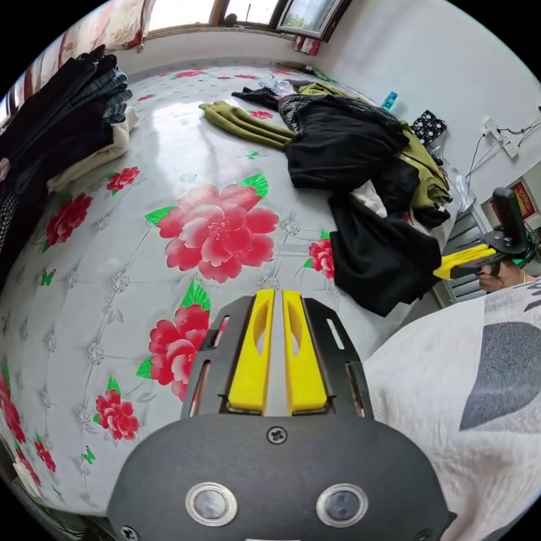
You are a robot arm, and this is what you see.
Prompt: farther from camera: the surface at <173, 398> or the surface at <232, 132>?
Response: surface at <232, 132>

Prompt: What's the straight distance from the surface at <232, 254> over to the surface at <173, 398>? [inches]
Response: 10.7

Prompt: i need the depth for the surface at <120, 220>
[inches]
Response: 13.3

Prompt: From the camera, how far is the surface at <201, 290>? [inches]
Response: 12.0

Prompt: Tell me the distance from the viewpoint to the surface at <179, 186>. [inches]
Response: 15.7

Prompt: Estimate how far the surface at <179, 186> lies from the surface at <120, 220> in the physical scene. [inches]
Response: 6.3

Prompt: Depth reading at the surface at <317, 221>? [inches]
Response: 16.7

